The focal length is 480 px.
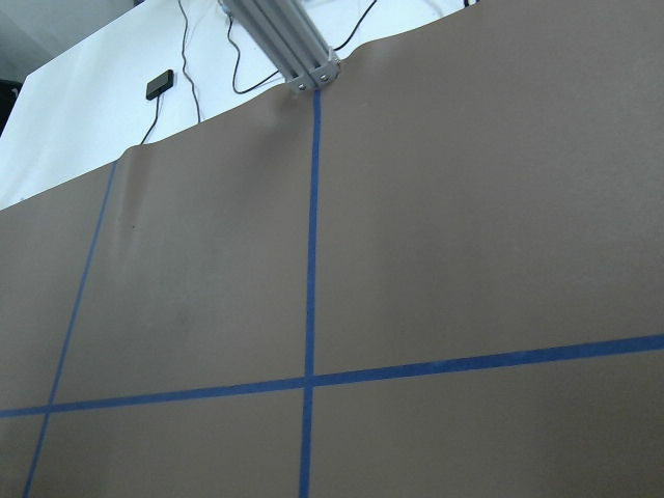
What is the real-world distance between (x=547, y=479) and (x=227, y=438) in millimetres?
289

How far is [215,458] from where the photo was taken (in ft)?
1.531

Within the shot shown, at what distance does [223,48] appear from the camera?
38.84 inches

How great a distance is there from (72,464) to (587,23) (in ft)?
2.404

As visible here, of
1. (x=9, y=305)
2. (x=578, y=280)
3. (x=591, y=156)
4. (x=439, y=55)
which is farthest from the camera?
(x=9, y=305)

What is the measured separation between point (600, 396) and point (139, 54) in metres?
1.215

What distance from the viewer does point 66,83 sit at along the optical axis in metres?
1.329

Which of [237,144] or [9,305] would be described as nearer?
[237,144]

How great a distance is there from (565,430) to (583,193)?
0.616 feet

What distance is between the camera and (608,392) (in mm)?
330

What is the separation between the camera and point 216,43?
3.315 ft

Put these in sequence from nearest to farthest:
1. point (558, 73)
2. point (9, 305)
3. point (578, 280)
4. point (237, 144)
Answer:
point (578, 280) → point (558, 73) → point (237, 144) → point (9, 305)

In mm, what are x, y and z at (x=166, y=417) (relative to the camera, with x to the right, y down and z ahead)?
(-180, 185, 519)

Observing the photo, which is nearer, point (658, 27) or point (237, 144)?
point (658, 27)

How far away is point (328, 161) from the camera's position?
0.555m

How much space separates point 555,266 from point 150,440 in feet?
1.452

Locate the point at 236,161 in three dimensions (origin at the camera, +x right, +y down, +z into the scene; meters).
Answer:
(-0.129, -0.115, 0.639)

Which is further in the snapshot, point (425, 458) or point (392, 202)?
point (392, 202)

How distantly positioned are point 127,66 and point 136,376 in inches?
35.38

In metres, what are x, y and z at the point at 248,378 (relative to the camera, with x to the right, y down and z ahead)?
(-0.085, 0.133, 0.486)

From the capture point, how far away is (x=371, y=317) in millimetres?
445

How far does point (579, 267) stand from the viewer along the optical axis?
37.3cm

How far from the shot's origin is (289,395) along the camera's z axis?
17.88 inches
